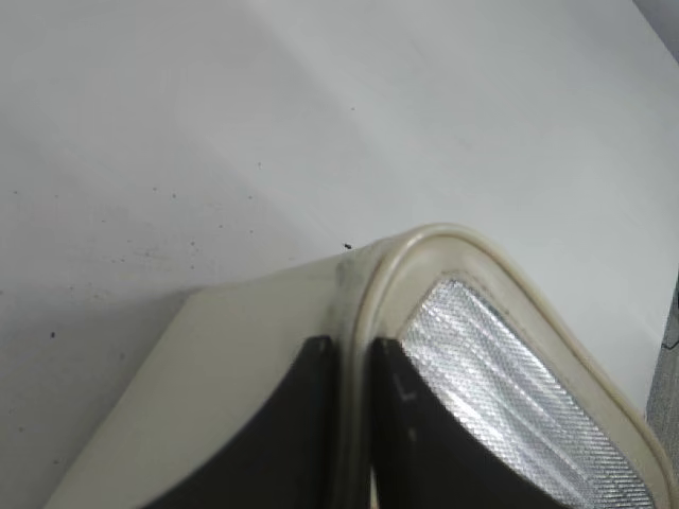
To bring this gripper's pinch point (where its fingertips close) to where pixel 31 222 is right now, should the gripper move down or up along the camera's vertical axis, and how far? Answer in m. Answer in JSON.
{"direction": "up", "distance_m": 0.038}

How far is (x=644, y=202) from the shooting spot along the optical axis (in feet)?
1.52

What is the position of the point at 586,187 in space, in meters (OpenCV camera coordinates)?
(0.198, -0.040, 0.422)

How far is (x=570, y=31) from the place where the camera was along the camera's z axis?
46.1cm

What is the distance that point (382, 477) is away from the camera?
99 mm

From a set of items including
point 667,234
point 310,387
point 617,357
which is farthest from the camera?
point 667,234

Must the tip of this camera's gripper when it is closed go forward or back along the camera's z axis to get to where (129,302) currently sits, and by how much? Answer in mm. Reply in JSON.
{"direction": "forward", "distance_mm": 106}

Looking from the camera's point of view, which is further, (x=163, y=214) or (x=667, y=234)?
(x=667, y=234)

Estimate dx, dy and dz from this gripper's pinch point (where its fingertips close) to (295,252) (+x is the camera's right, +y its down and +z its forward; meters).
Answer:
(-0.025, -0.023, 0.152)

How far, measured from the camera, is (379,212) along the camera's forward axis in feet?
1.01

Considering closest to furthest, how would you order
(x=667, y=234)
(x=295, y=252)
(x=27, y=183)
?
(x=27, y=183) < (x=295, y=252) < (x=667, y=234)

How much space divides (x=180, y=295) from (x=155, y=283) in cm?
1.2

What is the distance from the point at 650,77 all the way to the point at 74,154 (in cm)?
52.9

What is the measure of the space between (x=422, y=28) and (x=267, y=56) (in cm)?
12.8

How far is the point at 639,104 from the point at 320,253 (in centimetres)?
38.8

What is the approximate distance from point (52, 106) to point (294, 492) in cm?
21.9

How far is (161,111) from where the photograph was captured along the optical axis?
0.824 feet

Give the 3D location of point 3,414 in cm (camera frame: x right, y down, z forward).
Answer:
(-12.5, 6.6, 19.6)

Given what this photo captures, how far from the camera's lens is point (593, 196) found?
0.42m

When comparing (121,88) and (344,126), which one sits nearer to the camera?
(121,88)

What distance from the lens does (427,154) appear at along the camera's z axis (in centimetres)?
33.8

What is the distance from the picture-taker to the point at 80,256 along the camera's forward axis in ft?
0.72

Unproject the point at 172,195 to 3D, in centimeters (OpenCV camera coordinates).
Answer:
(-7.8, -1.9, 24.5)

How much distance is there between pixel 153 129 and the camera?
0.811 ft

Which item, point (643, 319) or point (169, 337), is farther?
point (643, 319)

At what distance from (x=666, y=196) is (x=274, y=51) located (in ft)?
1.30

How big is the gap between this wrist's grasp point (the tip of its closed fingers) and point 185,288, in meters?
0.14
